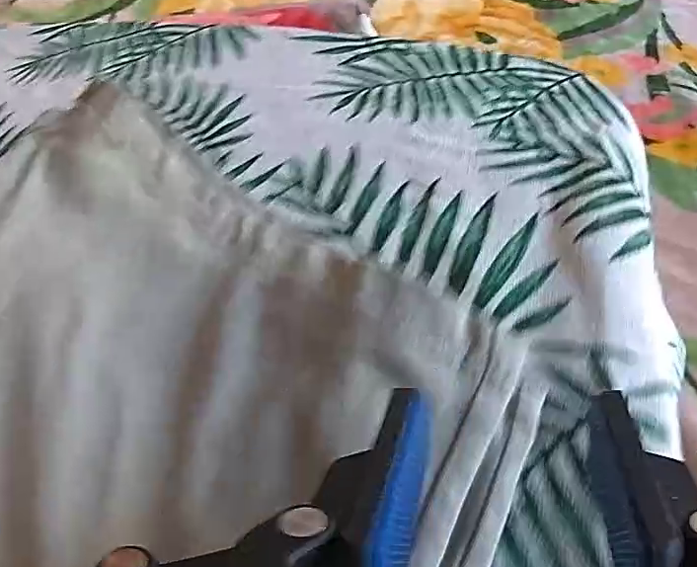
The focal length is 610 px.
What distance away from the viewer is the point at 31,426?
0.438 feet

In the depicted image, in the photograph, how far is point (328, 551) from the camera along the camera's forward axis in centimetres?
8.0

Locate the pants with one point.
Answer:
(69, 322)

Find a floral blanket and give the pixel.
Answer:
(513, 6)

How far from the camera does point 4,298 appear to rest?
15.7cm

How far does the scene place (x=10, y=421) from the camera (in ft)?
0.440

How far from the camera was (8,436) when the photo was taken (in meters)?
0.132

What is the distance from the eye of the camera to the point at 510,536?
113 mm
